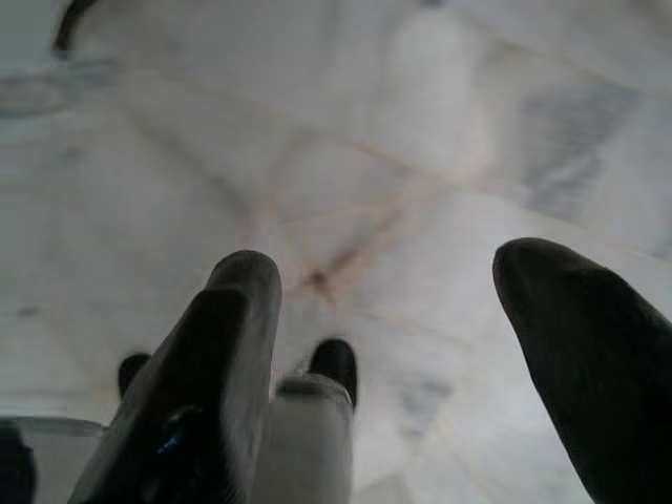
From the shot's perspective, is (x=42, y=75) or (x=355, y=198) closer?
(x=355, y=198)

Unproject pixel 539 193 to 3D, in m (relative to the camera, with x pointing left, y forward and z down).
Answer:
(-0.313, 0.650, -0.084)

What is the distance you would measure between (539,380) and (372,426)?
0.56m

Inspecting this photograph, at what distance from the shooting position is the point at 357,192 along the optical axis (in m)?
0.64

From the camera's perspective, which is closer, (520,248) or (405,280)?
(520,248)

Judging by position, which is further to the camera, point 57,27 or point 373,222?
point 57,27

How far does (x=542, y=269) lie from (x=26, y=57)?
1059 mm

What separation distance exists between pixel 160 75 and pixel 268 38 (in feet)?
0.73

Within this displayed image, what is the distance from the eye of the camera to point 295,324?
24.14 inches

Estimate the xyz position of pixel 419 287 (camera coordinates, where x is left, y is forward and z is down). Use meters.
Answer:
(-0.121, 0.618, 0.057)

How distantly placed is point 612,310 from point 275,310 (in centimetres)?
6.7

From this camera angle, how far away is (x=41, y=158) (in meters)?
0.82

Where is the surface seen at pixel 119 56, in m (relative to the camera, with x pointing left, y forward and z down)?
(0.429, 0.829, -0.380)

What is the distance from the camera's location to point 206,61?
32.23 inches

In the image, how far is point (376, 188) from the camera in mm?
639

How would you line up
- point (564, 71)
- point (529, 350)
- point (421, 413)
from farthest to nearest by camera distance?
point (564, 71) > point (421, 413) > point (529, 350)

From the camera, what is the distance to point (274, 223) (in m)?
0.64

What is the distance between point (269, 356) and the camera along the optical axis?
0.09m

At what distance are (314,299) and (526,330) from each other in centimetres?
53.9

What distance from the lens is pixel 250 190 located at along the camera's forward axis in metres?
0.67

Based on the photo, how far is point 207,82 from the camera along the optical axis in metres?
0.81

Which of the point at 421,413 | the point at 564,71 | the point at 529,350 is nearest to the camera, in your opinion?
the point at 529,350

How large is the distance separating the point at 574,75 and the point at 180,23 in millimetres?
764
